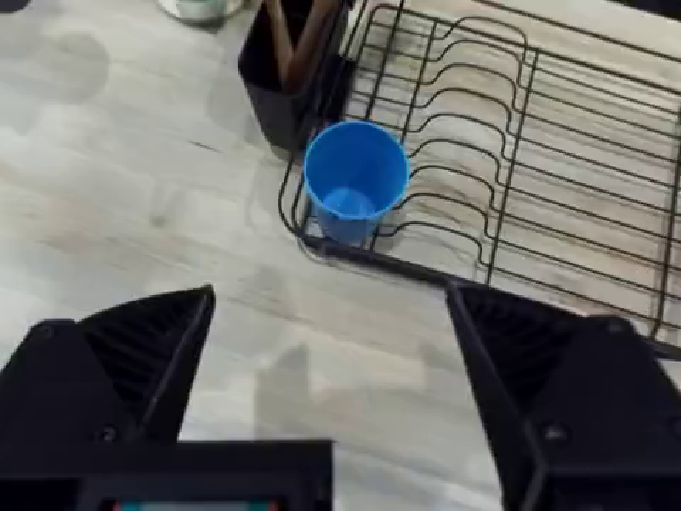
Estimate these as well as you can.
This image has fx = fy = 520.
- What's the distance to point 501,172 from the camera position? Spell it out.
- fifty-two centimetres
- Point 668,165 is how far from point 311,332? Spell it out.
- forty centimetres
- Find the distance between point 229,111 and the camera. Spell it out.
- fifty-one centimetres
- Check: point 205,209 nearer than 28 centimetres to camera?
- no
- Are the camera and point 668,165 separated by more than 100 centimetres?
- no
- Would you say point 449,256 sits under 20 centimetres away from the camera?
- no
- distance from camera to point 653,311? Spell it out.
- forty-nine centimetres
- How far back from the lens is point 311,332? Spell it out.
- forty-six centimetres
